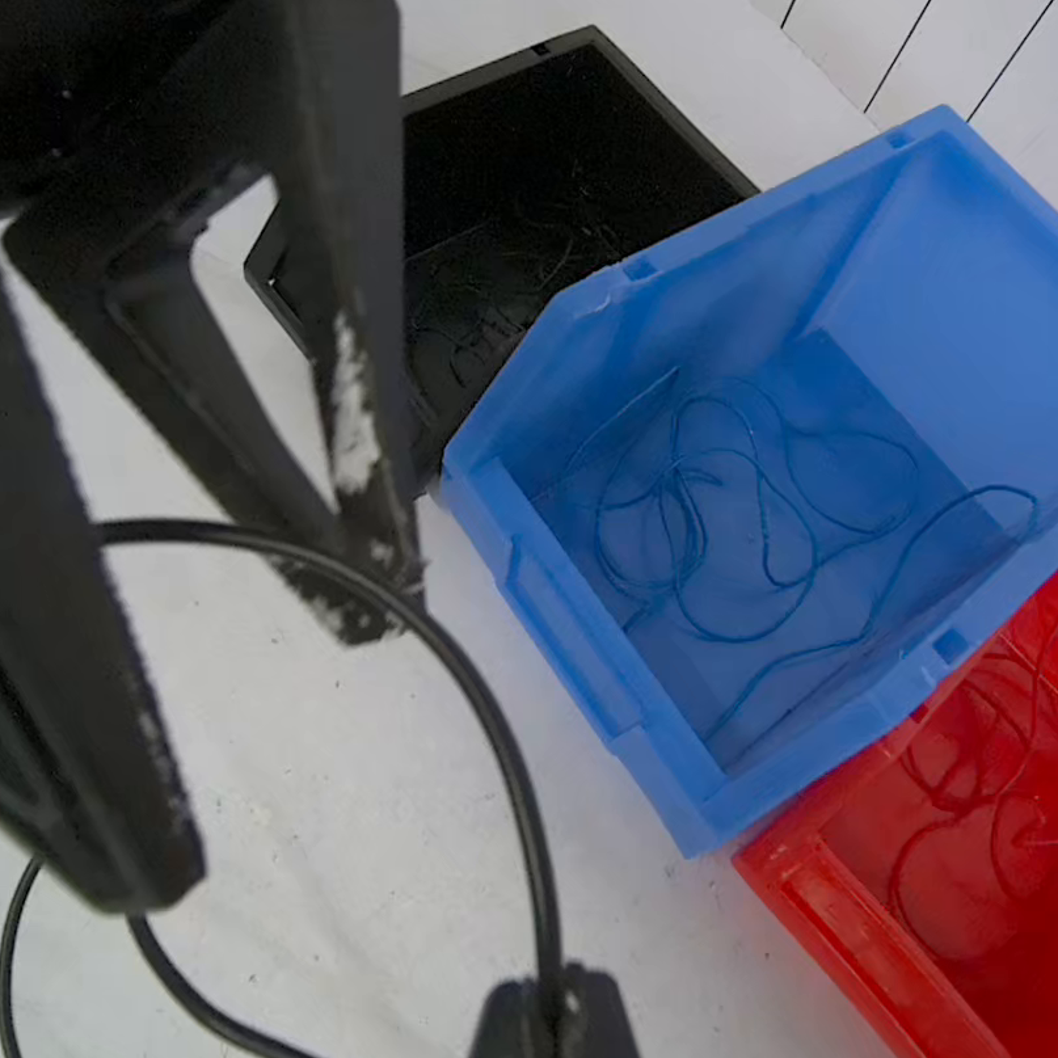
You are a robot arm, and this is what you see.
Hey, how wide's the blue bin near (809, 433) (millimetres)? Just the number.
154

What's the z-distance of the blue bin near (809, 433) from the camera (millimetres)? Just the number.
412

What size is the blue bin near (809, 433) along its longest edge (millimetres)? Just the number.
249

